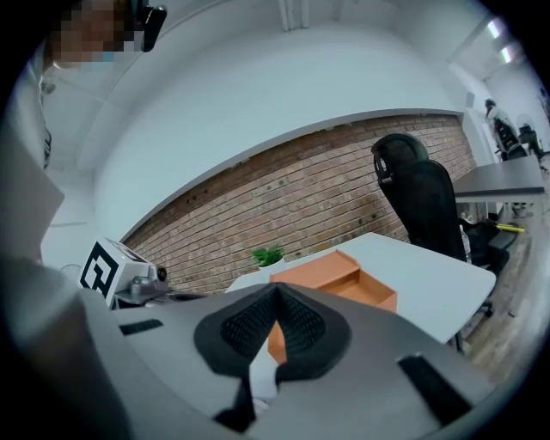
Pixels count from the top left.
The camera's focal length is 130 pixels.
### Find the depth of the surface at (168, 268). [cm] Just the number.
98.6

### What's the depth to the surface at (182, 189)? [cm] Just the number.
79.3

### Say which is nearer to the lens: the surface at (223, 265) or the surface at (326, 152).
surface at (326, 152)

